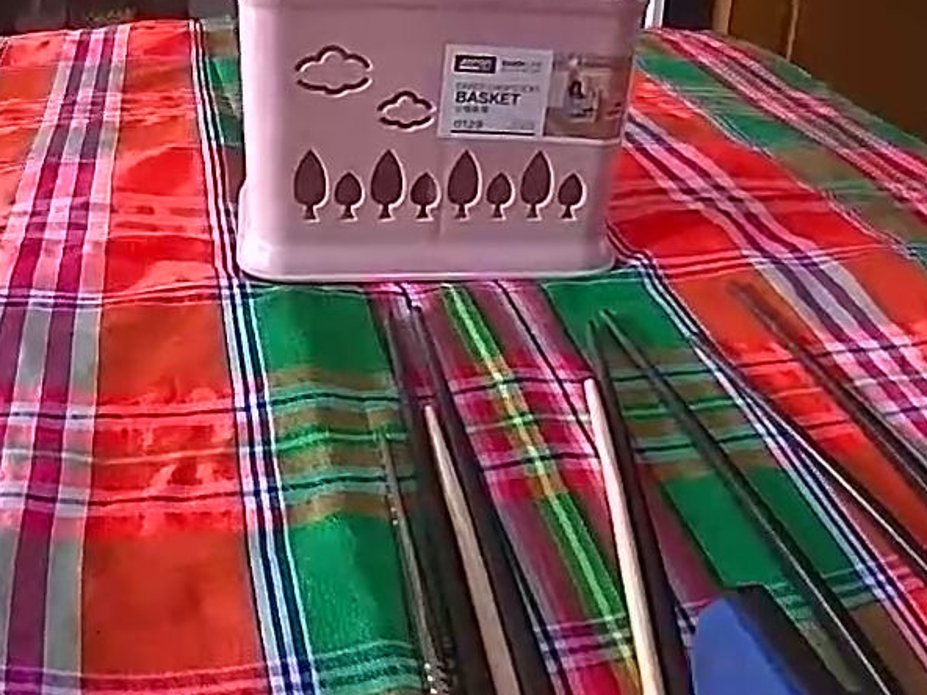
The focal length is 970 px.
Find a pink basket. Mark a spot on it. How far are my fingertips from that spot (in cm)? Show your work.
Where the fingertips would meet: pixel (322, 574), depth ~ 13.1 cm
Pink basket: pixel (434, 36), depth ~ 31.5 cm
Forward = object depth - fingertip depth = 31.5 - 13.1 = 18.4 cm
Right of the fingertips ~ 3.8 cm
Down from the fingertips ~ -13.2 cm
Straight-line distance = sqrt(forward**2 + right**2 + down**2) = sqrt(18.4**2 + 3.8**2 + (-13.2)**2) = 23.0 cm
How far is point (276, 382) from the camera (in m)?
0.296
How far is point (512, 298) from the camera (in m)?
0.345
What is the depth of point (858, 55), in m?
1.494
